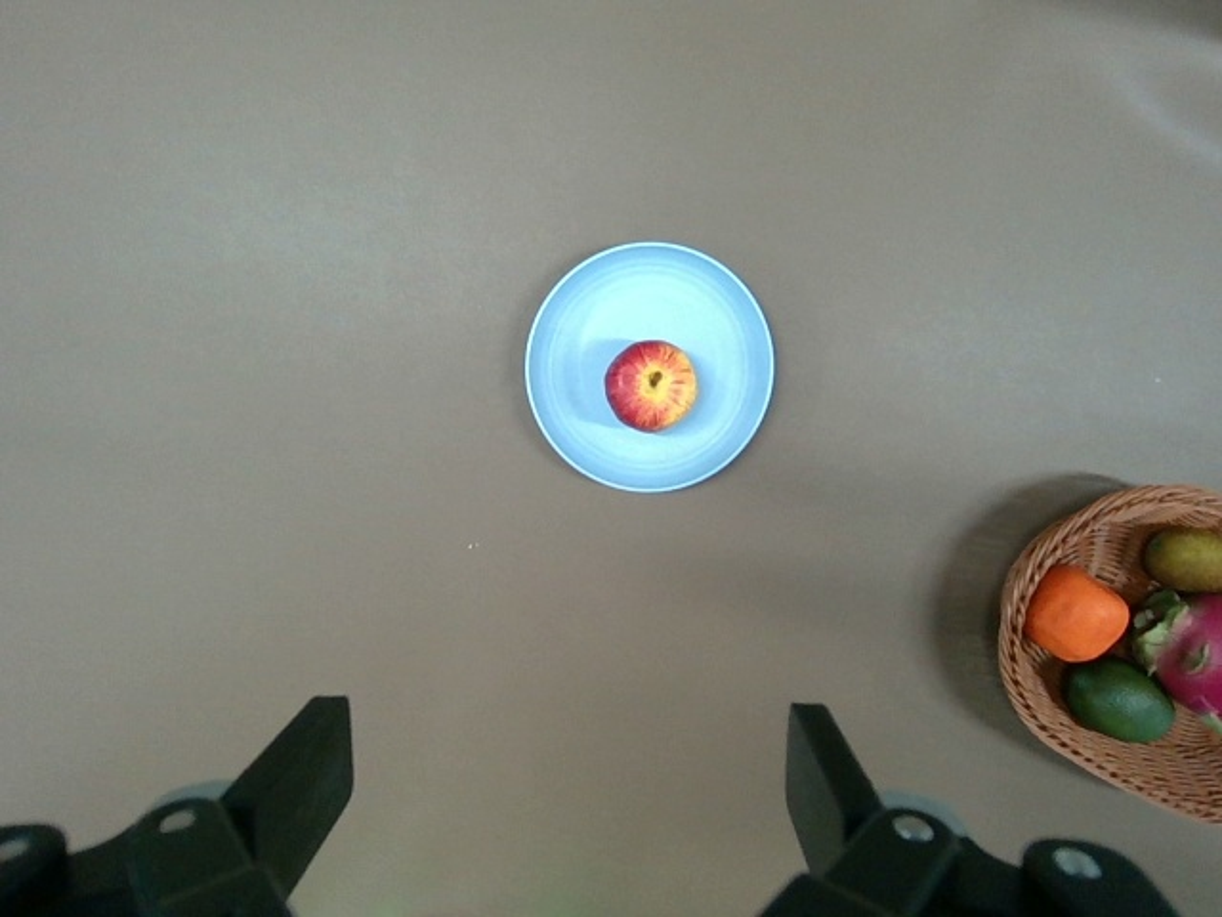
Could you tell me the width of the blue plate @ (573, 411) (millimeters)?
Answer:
Around 199 mm
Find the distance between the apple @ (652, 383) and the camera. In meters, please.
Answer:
Around 0.553 m
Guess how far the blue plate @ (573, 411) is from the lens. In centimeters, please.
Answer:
Around 61.4 cm
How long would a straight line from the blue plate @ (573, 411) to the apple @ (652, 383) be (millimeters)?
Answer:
Around 88 mm
